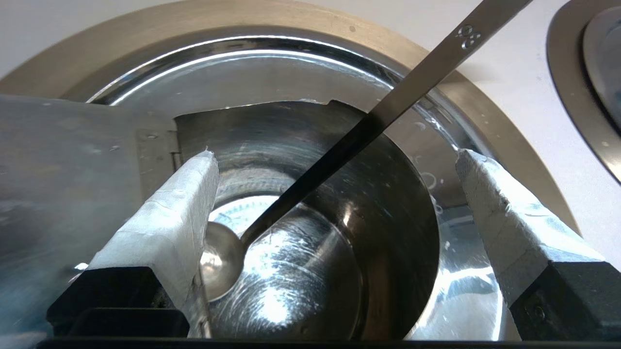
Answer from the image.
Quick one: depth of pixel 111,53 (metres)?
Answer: 0.15
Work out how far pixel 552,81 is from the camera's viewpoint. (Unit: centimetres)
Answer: 23
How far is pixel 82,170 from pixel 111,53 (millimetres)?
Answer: 62
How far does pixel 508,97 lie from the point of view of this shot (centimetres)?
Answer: 21
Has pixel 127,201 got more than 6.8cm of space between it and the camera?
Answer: Yes
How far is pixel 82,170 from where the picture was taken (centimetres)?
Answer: 12
